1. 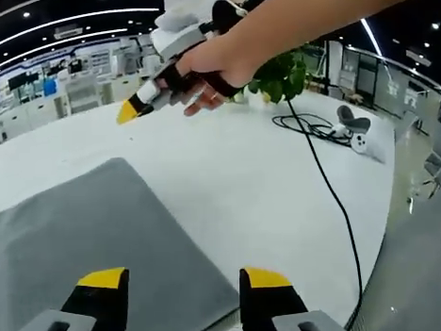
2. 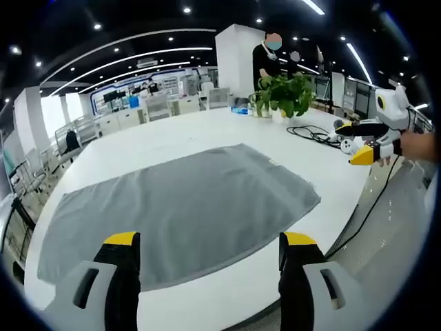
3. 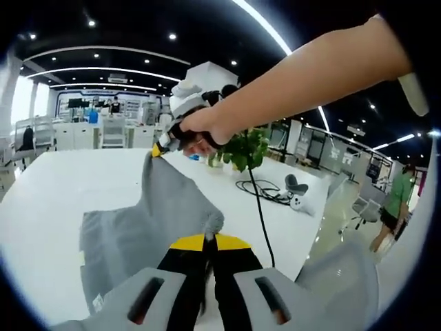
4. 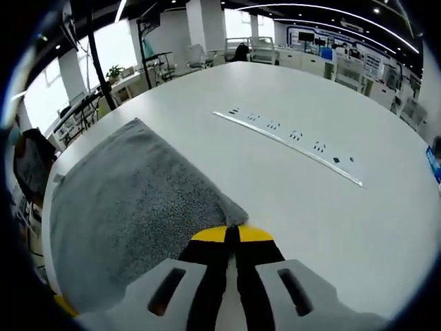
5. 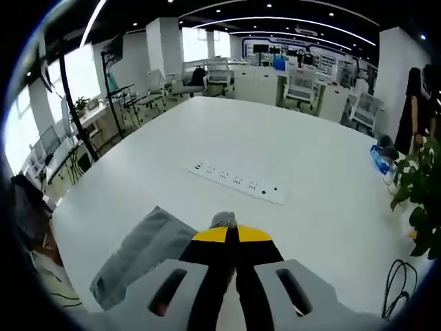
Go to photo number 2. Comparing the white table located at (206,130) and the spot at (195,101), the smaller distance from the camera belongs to the white table located at (206,130).
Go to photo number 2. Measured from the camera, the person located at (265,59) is 125.0 cm away.
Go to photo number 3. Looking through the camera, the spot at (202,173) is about 80.4 cm away.
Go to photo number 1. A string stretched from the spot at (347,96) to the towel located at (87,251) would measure 706.9 cm.
